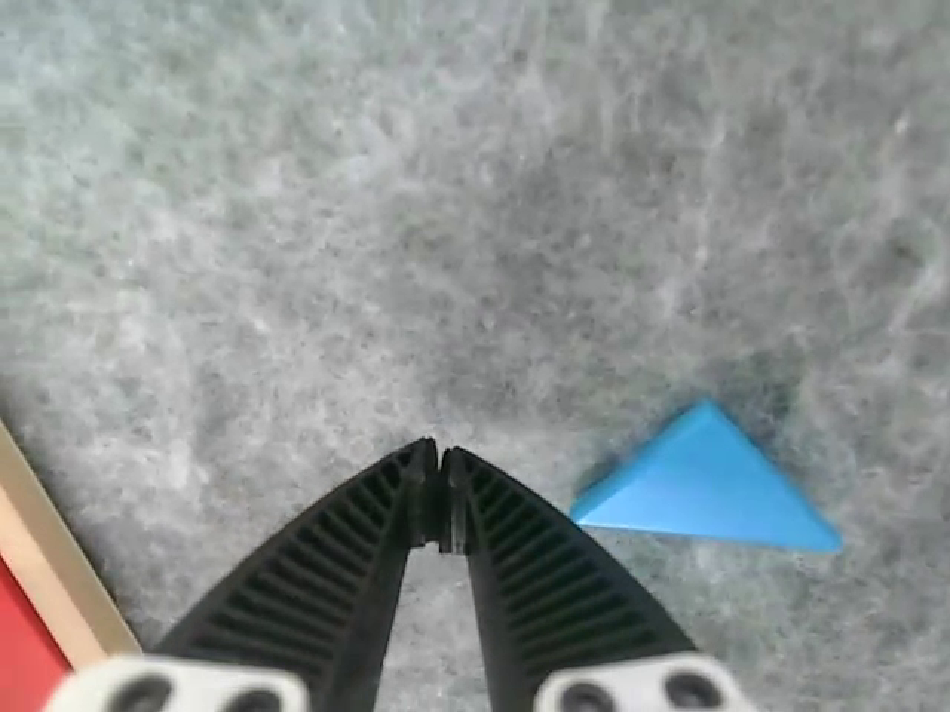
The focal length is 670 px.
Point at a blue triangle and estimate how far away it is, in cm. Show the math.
Position in the image: (698, 490)
Edge pixels: (704, 537), (719, 408)
Apparent size = √((719 - 704)² + (537 - 408)²) = 130 px
Actual size ≈ 2.4 cm
Distance = focal length × actual size / apparent size = 670 × 2.4 / 130 = 12.4 cm
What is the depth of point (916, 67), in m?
0.108
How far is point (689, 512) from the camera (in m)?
0.121
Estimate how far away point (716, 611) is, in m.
0.134
